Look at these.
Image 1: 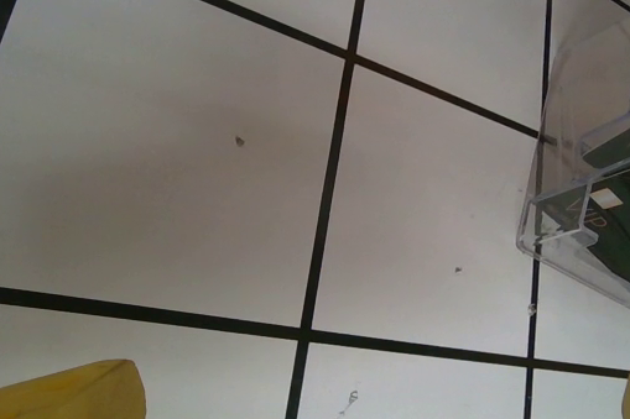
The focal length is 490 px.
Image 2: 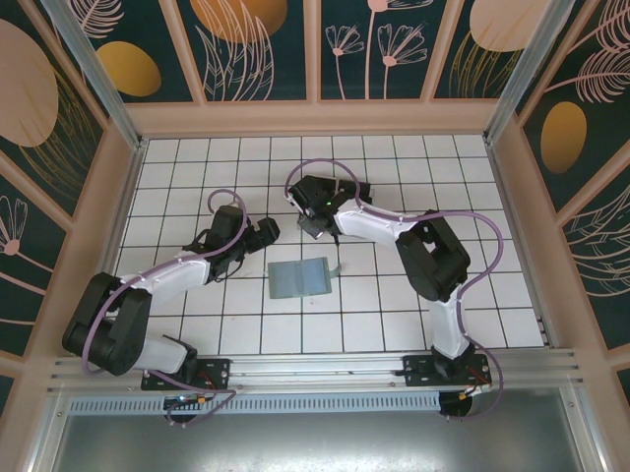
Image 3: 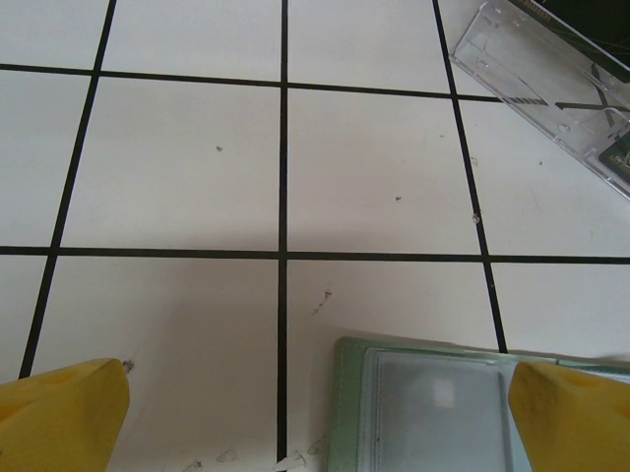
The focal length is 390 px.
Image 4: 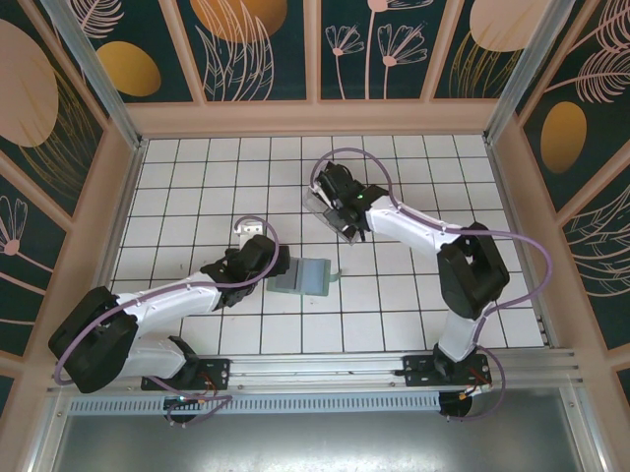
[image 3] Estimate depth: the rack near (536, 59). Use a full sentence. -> The range from the camera to the rack near (536, 59) is 0.216 m.
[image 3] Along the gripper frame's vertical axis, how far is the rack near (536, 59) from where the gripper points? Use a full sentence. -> To bring the jaws onto the rack near (536, 59) vertically in the wrist view, the gripper should travel 0.066 m up.
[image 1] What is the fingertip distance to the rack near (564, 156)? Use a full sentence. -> From the end effector fingertips to the rack near (564, 156) it is 0.155 m.
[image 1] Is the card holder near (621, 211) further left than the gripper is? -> no
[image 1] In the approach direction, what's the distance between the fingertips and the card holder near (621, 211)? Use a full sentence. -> Moving straight along its axis, the tool tip reaches the level of the card holder near (621, 211) after 0.105 m.
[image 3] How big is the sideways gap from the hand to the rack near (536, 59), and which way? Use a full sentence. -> Compared with the fingertips, the rack near (536, 59) sits off to the side by 0.123 m right.
